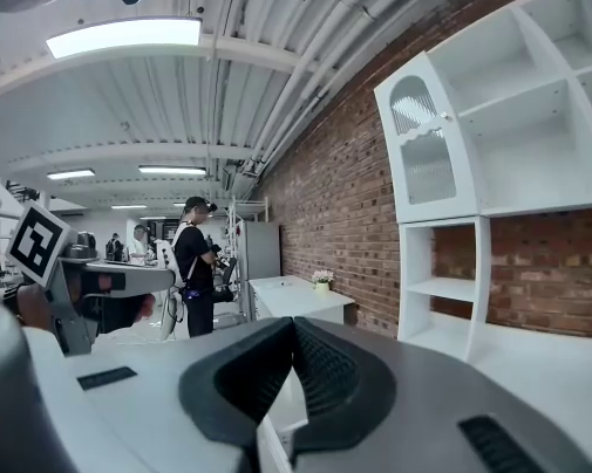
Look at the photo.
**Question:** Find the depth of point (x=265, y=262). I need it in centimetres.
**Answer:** Approximately 240.7 centimetres.

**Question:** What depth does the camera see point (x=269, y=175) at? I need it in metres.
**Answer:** 3.109 metres.

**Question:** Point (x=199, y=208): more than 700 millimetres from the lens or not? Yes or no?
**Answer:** Yes

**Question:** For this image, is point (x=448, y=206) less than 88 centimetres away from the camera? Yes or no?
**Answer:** Yes

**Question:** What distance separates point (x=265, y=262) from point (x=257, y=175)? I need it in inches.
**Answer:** Straight line: 64.8 inches.

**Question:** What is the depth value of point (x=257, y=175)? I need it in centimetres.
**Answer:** About 306.0 centimetres from the camera.

